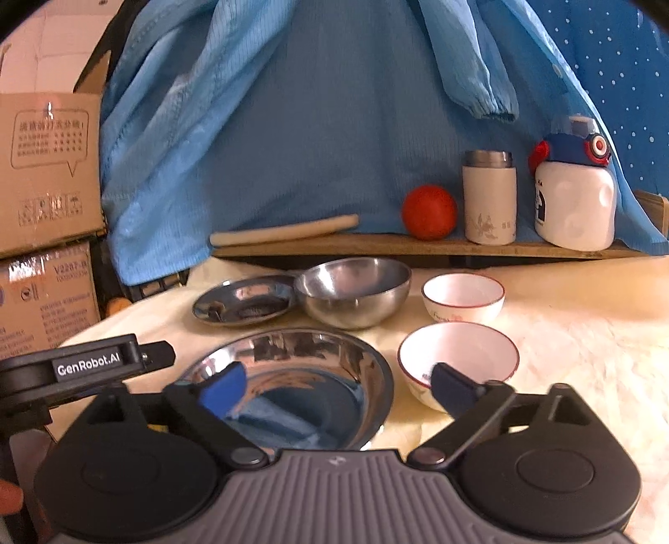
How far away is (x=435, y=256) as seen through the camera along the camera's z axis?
39.2 cm

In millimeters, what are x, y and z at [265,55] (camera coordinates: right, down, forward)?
(-102, -325, 330)

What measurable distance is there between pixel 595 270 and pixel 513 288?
0.376 feet

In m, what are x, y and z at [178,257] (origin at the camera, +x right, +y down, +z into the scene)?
(-0.252, -0.052, 0.441)

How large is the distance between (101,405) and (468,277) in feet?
1.146

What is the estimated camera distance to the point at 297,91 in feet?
1.311

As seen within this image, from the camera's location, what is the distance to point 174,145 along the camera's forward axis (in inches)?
12.76

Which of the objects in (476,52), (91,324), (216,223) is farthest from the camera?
(216,223)

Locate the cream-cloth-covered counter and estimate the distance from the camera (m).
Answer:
[586, 335], 0.238 m

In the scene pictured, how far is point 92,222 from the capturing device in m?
0.295

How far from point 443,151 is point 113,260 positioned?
0.473 m

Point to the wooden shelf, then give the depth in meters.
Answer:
[376, 249], 0.385 meters

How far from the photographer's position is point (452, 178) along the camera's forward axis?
0.366 m

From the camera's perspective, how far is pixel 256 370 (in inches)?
9.96

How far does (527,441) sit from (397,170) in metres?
0.404

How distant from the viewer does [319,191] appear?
0.458 meters

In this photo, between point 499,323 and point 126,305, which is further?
point 126,305

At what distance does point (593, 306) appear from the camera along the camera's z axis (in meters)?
0.278

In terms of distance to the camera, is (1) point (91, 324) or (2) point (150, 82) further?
(1) point (91, 324)
